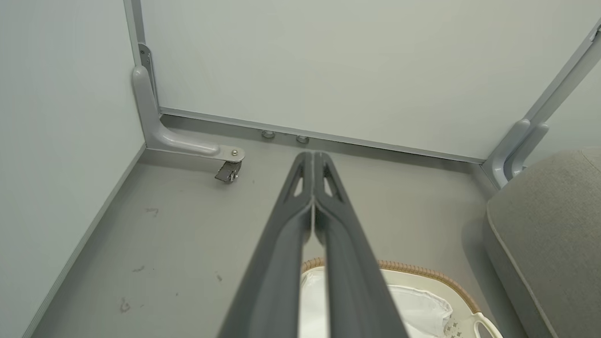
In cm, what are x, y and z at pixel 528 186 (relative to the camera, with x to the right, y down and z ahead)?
(43.8, 3.4, 51.7)

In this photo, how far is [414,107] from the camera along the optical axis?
692 millimetres

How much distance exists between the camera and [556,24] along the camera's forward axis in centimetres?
54.3

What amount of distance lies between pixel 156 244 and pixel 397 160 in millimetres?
683

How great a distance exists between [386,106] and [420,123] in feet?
0.388

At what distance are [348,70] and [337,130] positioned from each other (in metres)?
0.175

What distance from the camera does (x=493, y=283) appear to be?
61.9 centimetres

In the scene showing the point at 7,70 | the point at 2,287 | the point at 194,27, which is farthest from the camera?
the point at 194,27

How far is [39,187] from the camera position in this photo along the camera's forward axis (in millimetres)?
323

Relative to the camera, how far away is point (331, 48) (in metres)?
0.583

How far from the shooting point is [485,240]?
61.0 centimetres

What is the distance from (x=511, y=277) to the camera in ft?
1.755

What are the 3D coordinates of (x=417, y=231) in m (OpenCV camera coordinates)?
(0.286, 0.151, 0.683)

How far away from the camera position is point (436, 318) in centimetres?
44.5

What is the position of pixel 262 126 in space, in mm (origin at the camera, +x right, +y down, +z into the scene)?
(-99, -114, 733)

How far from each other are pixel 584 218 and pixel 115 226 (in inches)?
32.24

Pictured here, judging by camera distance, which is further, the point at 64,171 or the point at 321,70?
the point at 321,70

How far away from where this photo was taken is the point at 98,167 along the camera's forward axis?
1.433 ft

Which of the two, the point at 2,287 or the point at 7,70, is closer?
the point at 7,70

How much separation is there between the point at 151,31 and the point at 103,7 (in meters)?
0.204

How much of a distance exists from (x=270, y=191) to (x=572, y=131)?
0.873m

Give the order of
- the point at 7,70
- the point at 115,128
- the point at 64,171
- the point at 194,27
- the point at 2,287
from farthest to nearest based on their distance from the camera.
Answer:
the point at 194,27
the point at 115,128
the point at 64,171
the point at 2,287
the point at 7,70

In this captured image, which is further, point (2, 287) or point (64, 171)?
point (64, 171)
